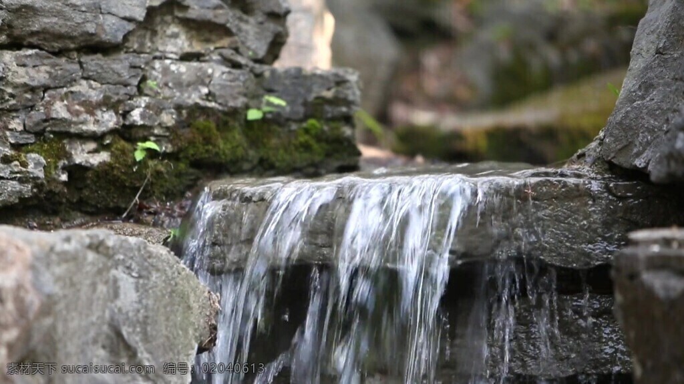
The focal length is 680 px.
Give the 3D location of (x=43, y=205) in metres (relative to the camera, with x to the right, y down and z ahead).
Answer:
(-1.82, 0.08, 4.18)

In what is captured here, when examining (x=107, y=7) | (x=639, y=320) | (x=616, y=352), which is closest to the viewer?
(x=639, y=320)

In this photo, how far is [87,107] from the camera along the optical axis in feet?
13.9

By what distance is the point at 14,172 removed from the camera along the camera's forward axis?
13.0ft

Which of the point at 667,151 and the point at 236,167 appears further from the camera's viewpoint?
the point at 236,167

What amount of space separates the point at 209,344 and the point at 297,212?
0.95m

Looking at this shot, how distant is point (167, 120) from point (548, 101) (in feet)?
21.5

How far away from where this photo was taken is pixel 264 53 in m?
5.14

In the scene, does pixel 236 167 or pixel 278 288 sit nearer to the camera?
pixel 278 288

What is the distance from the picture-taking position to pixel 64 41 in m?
4.14

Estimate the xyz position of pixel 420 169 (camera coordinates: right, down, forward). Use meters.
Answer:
(0.58, -0.16, 5.02)

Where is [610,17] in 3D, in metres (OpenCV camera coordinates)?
(4.29, -2.80, 10.95)

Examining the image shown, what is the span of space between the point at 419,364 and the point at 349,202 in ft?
2.98

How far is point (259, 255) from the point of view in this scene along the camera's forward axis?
12.3 feet

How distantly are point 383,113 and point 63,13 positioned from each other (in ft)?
29.9

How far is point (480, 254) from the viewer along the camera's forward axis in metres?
3.36

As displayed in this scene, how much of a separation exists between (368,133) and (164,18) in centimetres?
631

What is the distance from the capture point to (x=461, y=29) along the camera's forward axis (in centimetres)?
1456

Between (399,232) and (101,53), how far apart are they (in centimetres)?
230

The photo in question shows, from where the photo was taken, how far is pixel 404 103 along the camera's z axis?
1332 centimetres

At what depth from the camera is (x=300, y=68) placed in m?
5.18

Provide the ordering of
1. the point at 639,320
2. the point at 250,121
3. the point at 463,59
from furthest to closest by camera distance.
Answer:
the point at 463,59 → the point at 250,121 → the point at 639,320

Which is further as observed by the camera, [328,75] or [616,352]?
[328,75]
